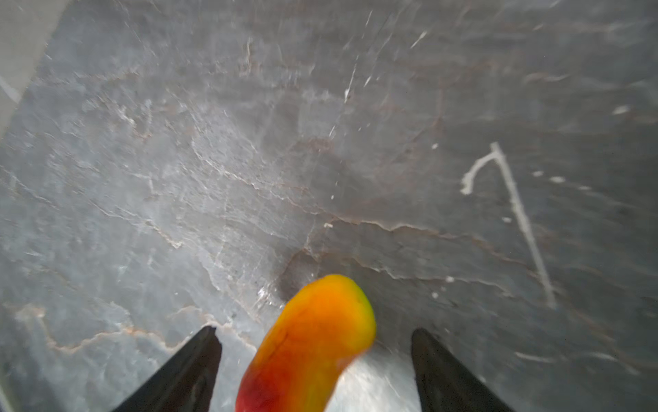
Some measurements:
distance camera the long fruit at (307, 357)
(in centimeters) 8.2
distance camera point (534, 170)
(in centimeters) 9.7
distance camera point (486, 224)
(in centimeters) 10.1
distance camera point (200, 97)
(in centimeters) 15.0
